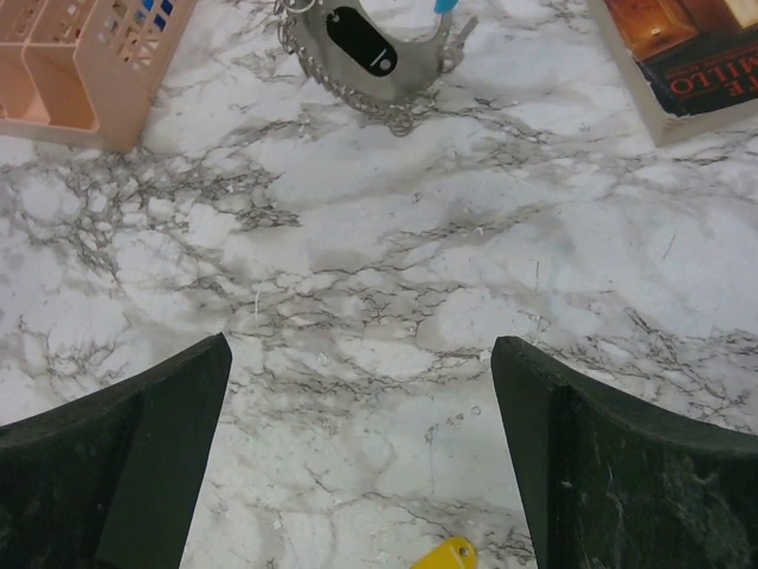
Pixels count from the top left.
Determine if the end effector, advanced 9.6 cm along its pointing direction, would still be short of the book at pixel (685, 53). yep
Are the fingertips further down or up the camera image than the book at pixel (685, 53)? down
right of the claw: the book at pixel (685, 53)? yep
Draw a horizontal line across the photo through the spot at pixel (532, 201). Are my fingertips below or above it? below
